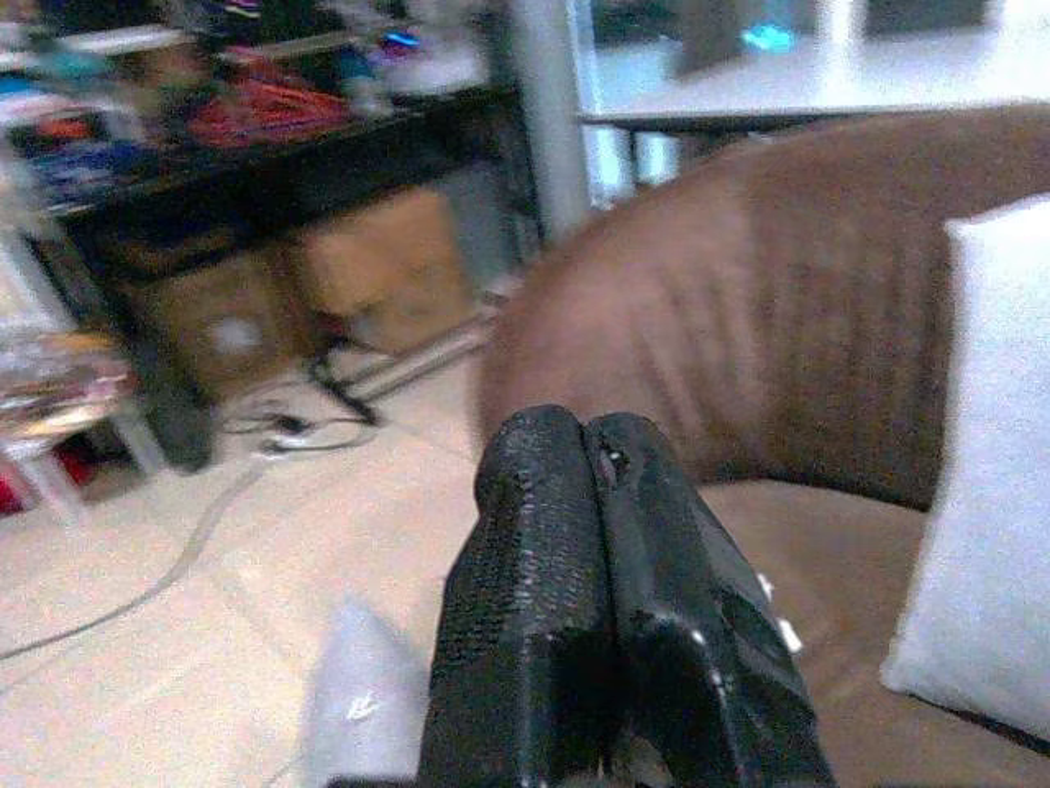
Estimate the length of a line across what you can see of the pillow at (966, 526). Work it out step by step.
True size ≈ 40.4 cm
Edge pixels: (966, 220), (966, 710)
Size in pixels = 710 − 220 = 490 px
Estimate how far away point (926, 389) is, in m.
0.659
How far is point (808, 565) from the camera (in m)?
0.646
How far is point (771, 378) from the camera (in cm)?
73.9
